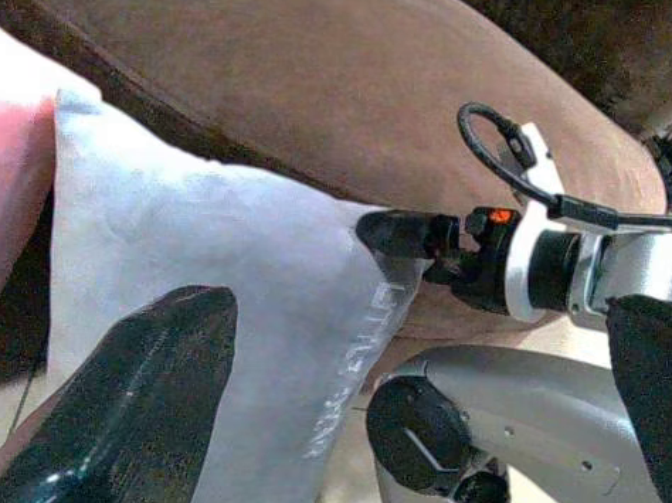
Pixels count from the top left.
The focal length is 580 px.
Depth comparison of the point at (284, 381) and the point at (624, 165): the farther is the point at (624, 165).
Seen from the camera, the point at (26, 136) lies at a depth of 38 centimetres.
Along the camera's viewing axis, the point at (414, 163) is 44 centimetres out.
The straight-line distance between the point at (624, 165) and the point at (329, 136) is 38 centimetres.
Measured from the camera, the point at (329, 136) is 42 centimetres away.
